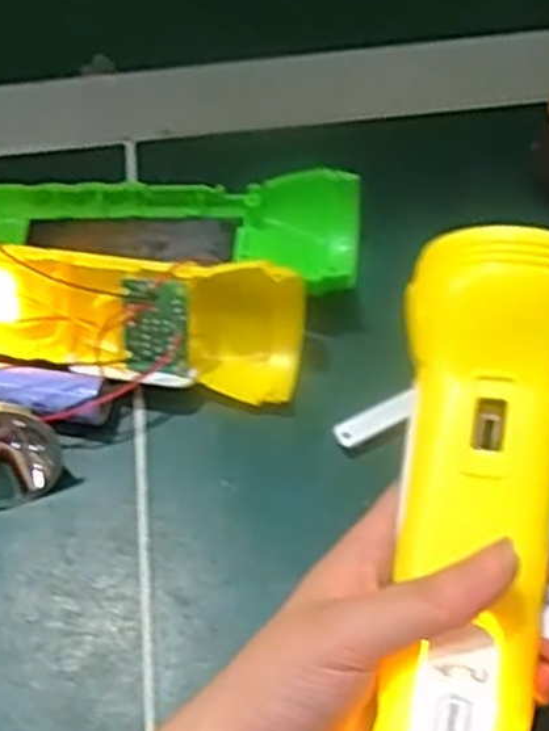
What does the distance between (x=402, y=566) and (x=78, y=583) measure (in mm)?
135

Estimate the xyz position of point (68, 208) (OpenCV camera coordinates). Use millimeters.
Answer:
(-87, -63, 400)

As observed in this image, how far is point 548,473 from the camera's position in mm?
245

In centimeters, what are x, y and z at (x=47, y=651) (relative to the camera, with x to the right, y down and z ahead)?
(-8.2, 10.2, 30.8)

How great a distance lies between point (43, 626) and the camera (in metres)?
0.313

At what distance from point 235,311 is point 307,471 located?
2.72 inches

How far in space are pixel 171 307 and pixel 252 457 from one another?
6.3 centimetres

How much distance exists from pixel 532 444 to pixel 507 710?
7.2cm

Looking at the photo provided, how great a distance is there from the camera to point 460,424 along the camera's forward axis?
24.9 centimetres

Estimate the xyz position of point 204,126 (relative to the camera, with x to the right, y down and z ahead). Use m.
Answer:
(-0.032, -0.103, 0.438)

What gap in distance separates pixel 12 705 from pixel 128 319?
147 mm

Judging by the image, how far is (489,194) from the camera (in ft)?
1.346

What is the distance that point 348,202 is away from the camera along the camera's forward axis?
0.383 metres

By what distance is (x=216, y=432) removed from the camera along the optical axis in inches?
13.82

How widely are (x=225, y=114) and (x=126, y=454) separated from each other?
0.176 meters

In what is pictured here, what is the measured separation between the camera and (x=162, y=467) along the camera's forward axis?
34.2 centimetres

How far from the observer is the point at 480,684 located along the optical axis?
0.748 feet

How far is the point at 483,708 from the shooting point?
0.226 m
